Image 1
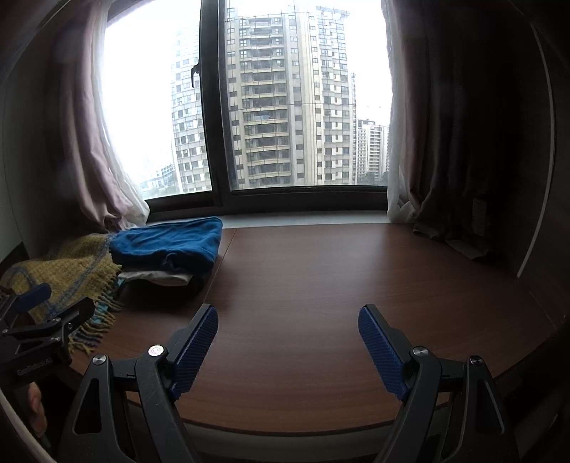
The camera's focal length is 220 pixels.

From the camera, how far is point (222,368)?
27.7 centimeters
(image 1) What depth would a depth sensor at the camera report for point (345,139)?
74.2 centimeters
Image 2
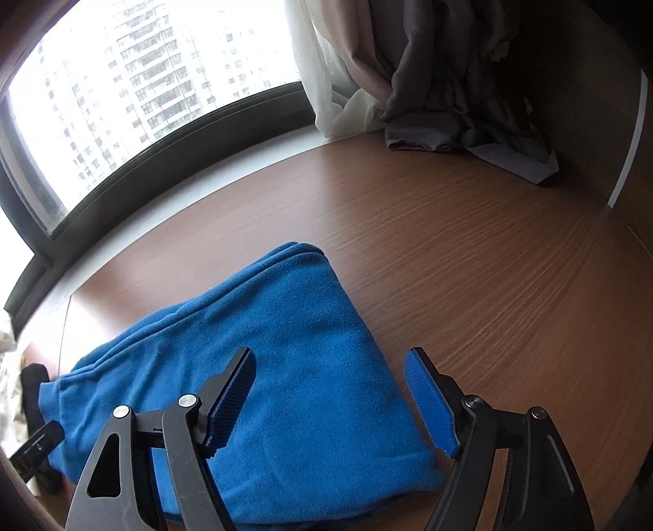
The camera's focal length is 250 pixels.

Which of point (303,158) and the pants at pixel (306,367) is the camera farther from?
Point (303,158)
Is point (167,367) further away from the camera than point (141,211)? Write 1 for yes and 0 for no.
0
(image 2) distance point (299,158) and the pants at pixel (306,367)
32.3 centimeters
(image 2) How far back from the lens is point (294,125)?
42.4 centimeters
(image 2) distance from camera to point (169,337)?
14.1 centimeters
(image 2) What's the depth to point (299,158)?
34.9 centimeters
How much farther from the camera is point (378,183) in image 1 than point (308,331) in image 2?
69.2 centimeters
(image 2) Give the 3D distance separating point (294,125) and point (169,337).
44.7 centimeters
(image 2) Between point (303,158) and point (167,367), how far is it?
33.0 centimeters
